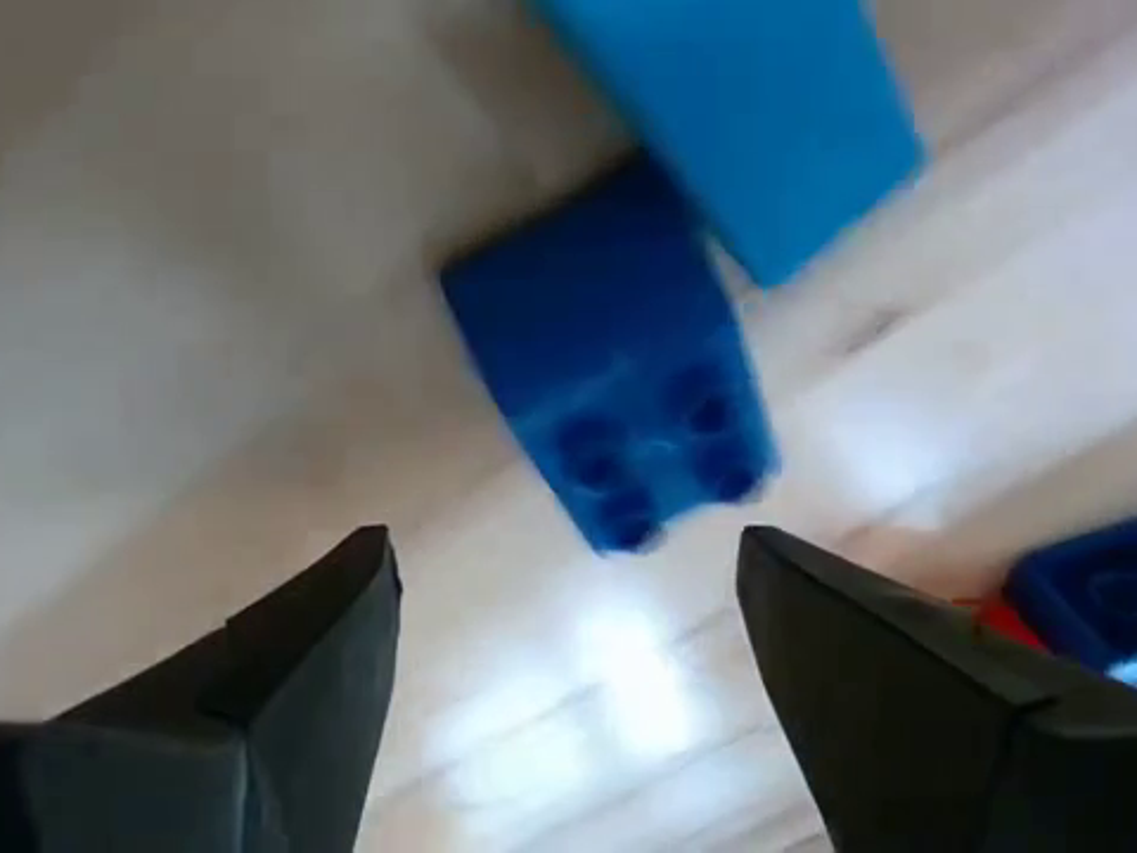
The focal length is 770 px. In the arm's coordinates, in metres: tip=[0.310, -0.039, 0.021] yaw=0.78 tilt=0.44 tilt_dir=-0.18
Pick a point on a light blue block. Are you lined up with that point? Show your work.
Light blue block: at (735, 107)
Going straight down, the gripper lands at: (574, 537)
Offset right in the picture ≈ 0.015 m
Offset up in the picture ≈ 0.058 m
Picture right, in the arm's axes = (cos(yaw), sin(yaw)) = (cos(0.78), sin(0.78)) = (0.711, 0.703)
Picture up, in the arm's axes = (-sin(yaw), cos(yaw)) = (-0.703, 0.711)
Move = offset right · picture right + offset up · picture up = 0.015 · (0.711, 0.703) + 0.058 · (-0.703, 0.711) = (-0.030, 0.052) m
New position = tip + move = (0.310, -0.039) + (-0.030, 0.052) = (0.280, 0.013) m
Distance to move = √((-0.030)² + 0.052²) = 0.060 m
Lined up (within 0.02 m)? 0.060 ≥ 0.02, so no
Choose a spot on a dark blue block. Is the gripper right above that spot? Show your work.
Dark blue block: at (628, 389)
Going straight down, the gripper lands at: (574, 537)
Offset right in the picture ≈ 0.006 m
Offset up in the picture ≈ 0.025 m
Picture right, in the arm's axes = (cos(yaw), sin(yaw)) = (cos(0.78), sin(0.78)) = (0.711, 0.703)
Picture up, in the arm's axes = (-sin(yaw), cos(yaw)) = (-0.703, 0.711)
Move = offset right · picture right + offset up · picture up = 0.006 · (0.711, 0.703) + 0.025 · (-0.703, 0.711) = (-0.013, 0.022) m
New position = tip + move = (0.310, -0.039) + (-0.013, 0.022) = (0.297, -0.017) m
Distance to move = √((-0.013)² + 0.022²) = 0.026 m
Lined up (within 0.02 m)? 0.026 ≥ 0.02, so no
